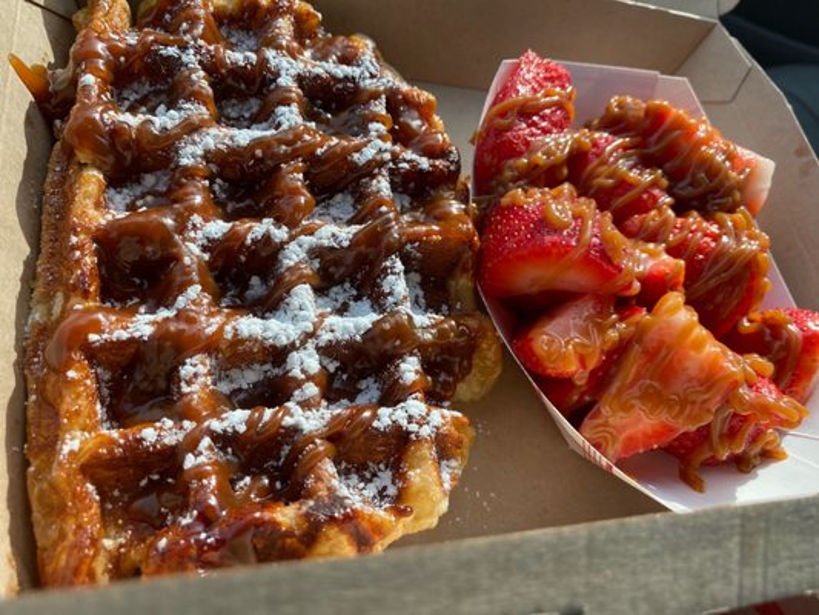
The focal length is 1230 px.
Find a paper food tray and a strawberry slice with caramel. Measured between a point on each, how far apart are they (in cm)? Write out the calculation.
Paper food tray: at (663, 463), depth ≈ 28.5 cm
Strawberry slice with caramel: at (687, 154), depth ≈ 29.7 cm
Gap in the image plane ≈ 7.3 cm
Depth gap = 29.7 - 28.5 = 1.2 cm
Total distance = √(gap in the image plane² + depth gap²) = √(7.3² + 1.2²) = 7.4 cm
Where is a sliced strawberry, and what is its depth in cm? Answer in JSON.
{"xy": [663, 383], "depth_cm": 26.5}
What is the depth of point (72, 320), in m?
0.241
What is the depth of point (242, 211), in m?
0.269
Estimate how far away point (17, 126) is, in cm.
26.5
